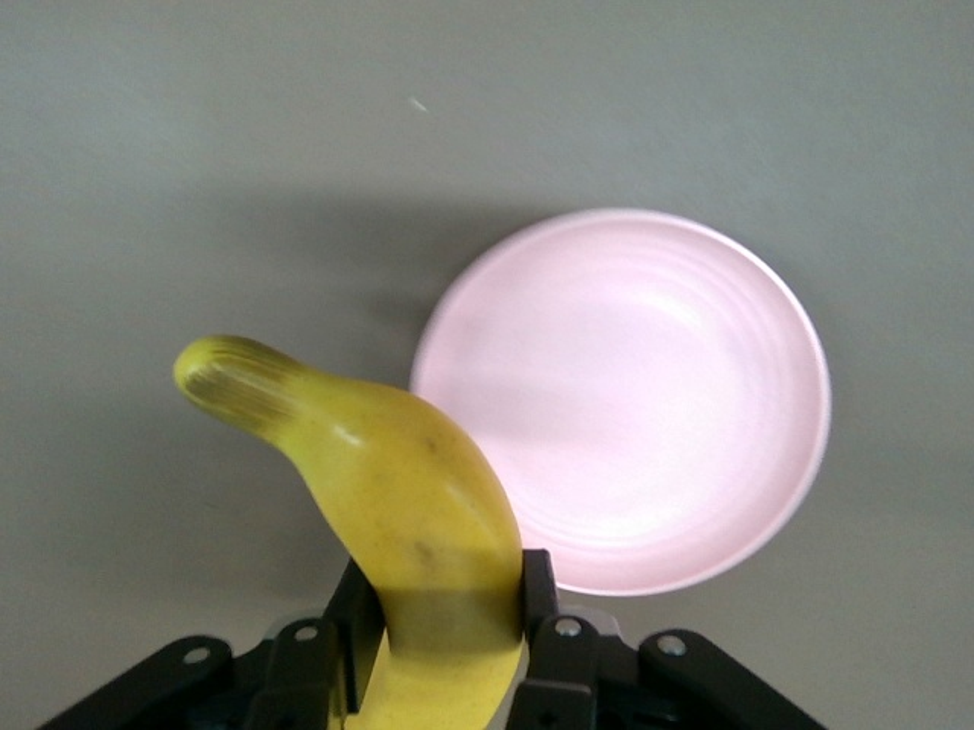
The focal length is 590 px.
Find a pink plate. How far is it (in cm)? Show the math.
Pixel: (630, 365)
Edge pixels: (523, 231), (753, 551)
Size in the image = sqrt((753 - 523)^2 + (551 - 231)^2) = 394 px
Physical size: about 19.5 cm
Depth = focal length * physical size / size in the image = 590 * 19.5 / 394 = 29.2 cm
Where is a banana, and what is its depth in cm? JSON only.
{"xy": [404, 487], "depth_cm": 12.8}
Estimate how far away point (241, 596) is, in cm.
36.8
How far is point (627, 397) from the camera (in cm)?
29.4
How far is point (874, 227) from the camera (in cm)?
26.8
